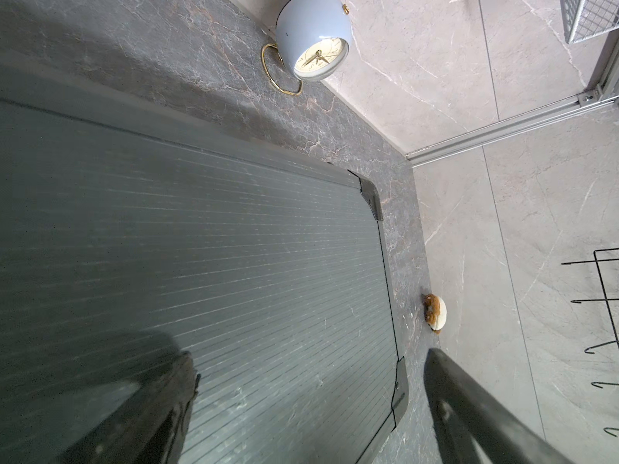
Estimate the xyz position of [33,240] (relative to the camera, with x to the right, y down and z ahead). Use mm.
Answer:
(-86, 2, 80)

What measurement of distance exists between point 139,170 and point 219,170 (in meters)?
0.035

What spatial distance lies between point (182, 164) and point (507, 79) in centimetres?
65.8

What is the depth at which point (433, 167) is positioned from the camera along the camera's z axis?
30.96 inches

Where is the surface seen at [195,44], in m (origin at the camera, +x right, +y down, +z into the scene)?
(-0.105, -0.162, 0.234)

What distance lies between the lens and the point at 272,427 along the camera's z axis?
12.6 cm

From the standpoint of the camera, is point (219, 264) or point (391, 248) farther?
point (391, 248)

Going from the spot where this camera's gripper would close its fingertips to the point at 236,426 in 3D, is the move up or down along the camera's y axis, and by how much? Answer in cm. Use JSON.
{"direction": "down", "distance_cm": 3.0}

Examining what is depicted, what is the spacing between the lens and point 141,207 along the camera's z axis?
102mm

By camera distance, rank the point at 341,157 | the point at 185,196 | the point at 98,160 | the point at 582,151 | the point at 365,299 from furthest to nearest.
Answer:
1. the point at 582,151
2. the point at 341,157
3. the point at 365,299
4. the point at 185,196
5. the point at 98,160

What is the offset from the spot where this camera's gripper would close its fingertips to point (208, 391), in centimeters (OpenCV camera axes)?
(-4.1, 1.3, 1.1)

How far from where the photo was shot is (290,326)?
5.65 inches

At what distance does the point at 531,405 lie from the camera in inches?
24.61

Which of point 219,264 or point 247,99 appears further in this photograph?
point 247,99

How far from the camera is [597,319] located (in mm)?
568

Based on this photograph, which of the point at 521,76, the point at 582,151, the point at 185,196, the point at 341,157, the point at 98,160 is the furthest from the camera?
the point at 582,151

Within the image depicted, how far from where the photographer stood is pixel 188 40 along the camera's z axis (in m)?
0.230

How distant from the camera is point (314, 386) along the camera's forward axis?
5.92 inches

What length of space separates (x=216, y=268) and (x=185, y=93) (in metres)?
0.173

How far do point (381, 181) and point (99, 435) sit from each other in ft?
1.777

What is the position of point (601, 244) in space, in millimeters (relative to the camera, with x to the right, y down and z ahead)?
(636, 26, 570)

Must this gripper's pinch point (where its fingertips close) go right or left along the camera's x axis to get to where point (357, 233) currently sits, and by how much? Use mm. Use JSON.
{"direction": "right", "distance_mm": 40}

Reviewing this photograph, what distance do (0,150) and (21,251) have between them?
2.9cm

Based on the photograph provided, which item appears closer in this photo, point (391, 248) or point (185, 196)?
point (185, 196)

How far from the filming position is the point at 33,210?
8.1 centimetres

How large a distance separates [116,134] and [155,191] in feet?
0.077

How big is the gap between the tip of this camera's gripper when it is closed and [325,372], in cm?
6.9
